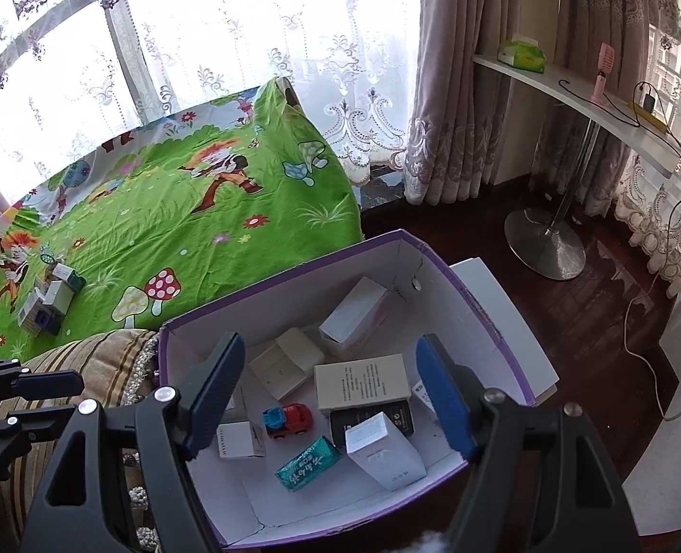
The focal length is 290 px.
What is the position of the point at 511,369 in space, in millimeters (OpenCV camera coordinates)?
(157, 88, 229)

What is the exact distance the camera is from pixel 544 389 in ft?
0.958

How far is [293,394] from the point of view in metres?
0.330

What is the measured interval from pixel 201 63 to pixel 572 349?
5.009 ft

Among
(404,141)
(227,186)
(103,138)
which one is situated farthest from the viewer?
(404,141)

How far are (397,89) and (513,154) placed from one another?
0.644 m

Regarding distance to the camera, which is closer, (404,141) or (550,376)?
(550,376)

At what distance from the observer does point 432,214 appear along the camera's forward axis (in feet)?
4.034

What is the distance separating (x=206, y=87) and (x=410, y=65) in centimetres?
68.7

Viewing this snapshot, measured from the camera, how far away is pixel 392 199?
1.171 metres

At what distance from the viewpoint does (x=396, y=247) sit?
347 millimetres

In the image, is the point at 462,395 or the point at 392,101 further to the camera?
the point at 392,101

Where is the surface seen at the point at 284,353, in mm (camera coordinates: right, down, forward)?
(-68, 97, 353)

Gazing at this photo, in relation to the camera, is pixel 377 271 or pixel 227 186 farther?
pixel 227 186

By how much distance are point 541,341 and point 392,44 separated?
1.126 meters

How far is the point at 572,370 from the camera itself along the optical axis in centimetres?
76.0

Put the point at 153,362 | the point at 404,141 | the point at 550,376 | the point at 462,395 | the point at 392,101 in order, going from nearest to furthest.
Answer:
the point at 462,395
the point at 153,362
the point at 550,376
the point at 392,101
the point at 404,141

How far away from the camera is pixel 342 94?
2.761 feet

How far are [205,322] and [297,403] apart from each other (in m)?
0.140

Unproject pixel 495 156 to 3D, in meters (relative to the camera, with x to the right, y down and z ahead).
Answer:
(0.679, -0.508, 1.067)

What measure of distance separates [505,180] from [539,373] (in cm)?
121.4

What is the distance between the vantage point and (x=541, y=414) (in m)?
0.067

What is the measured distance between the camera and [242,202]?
0.408 metres
